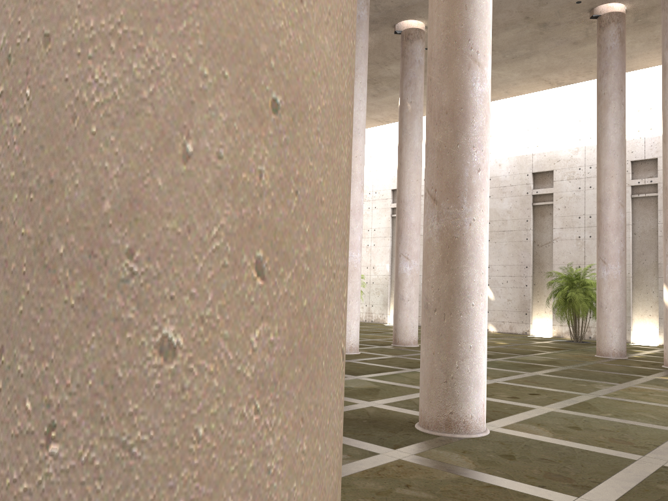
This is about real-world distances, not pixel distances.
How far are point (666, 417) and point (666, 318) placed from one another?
297 inches

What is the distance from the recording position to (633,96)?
23668 millimetres

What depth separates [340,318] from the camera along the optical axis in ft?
3.55

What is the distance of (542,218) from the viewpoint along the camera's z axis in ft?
85.5

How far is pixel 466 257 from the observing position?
680cm

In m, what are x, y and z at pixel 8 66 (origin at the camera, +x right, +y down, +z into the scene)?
(-0.47, -0.26, 0.83)

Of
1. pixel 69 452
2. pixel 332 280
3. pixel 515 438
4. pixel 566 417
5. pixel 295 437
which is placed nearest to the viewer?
pixel 69 452

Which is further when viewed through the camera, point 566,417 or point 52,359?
point 566,417

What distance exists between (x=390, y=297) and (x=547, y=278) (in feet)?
28.7

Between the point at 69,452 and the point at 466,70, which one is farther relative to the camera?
the point at 466,70

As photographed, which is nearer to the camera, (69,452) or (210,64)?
(69,452)

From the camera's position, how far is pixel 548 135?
2596 cm

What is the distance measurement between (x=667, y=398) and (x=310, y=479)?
10744 millimetres

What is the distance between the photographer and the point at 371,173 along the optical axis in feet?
108

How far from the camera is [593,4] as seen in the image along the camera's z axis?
1736 centimetres

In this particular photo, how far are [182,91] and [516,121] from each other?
28.3 m

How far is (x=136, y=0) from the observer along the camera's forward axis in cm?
83

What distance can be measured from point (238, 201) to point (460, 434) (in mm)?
6369

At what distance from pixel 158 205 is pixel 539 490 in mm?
4956

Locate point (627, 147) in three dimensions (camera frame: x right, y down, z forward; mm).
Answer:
(12001, -4205, 23676)

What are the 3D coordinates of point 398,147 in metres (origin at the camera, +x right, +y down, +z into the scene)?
(2.11, -3.37, 18.84)

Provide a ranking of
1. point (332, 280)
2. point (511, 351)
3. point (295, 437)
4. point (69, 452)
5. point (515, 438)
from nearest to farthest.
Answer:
point (69, 452) < point (295, 437) < point (332, 280) < point (515, 438) < point (511, 351)

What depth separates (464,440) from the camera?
21.3ft
